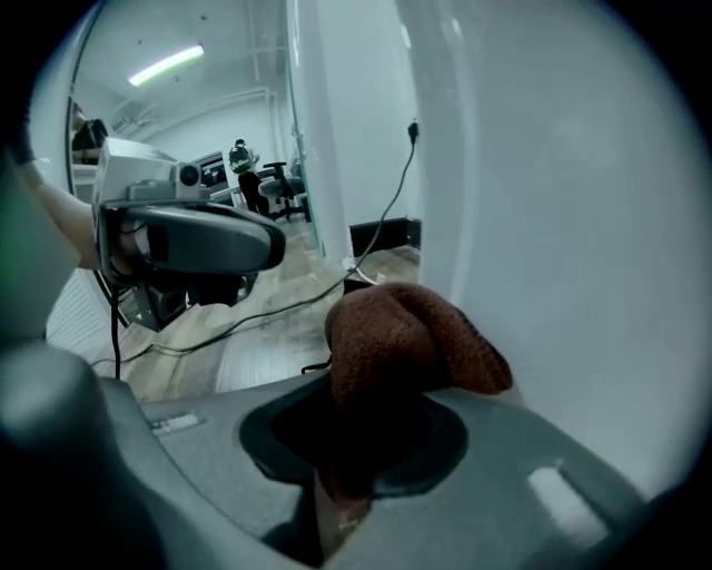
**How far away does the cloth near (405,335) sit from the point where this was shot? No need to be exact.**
Depth: 8 centimeters.

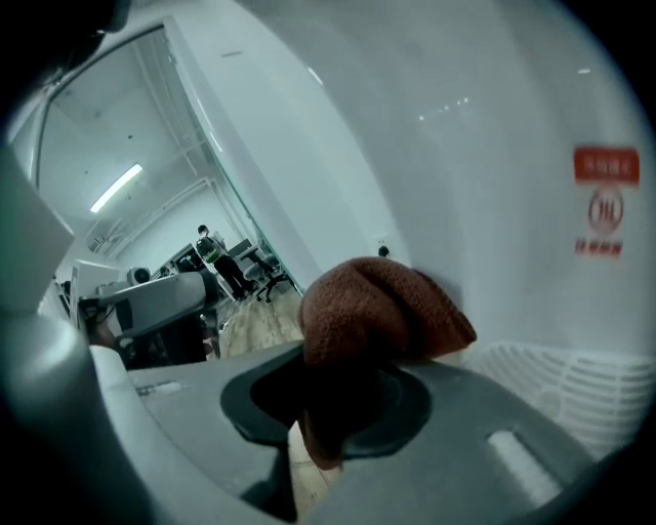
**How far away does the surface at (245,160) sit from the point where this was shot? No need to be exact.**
Depth: 38 centimeters.

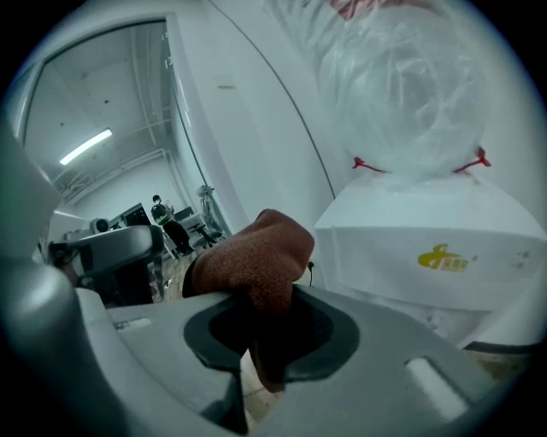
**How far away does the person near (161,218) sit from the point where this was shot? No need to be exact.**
Depth: 240 centimeters.

